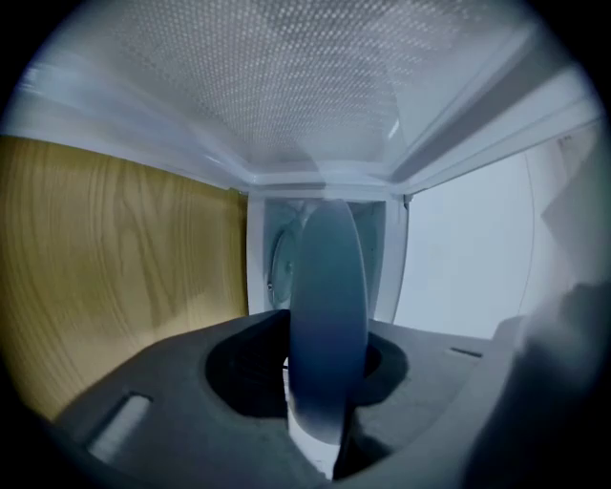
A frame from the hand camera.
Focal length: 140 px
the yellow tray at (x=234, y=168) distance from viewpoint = not in the image
the plate at (x=326, y=316) depth (from camera) = 3.1 inches
closest to lens, pixel (x=345, y=308) or pixel (x=369, y=223) = pixel (x=345, y=308)
